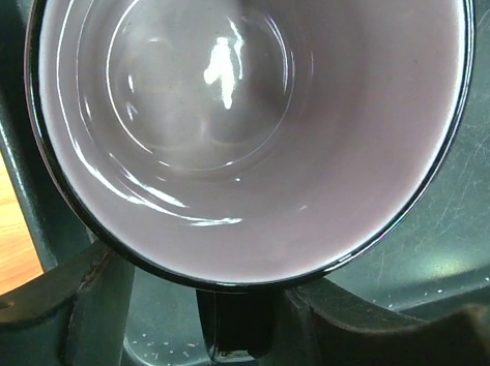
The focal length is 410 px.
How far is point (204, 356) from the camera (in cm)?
19.5
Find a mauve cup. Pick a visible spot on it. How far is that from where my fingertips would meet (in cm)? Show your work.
Where the fingertips would meet: pixel (189, 237), depth ~ 14.9 cm
Mauve cup: pixel (246, 97), depth ~ 13.6 cm
Ahead = object depth - fingertip depth = 13.6 - 14.9 = -1.3 cm
Right of the fingertips ~ 1.9 cm
Down from the fingertips ~ -4.8 cm
Straight-line distance = sqrt(ahead**2 + right**2 + down**2) = sqrt((-1.3)**2 + 1.9**2 + (-4.8)**2) = 5.3 cm
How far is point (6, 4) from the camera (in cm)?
13.6
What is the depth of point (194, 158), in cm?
13.2
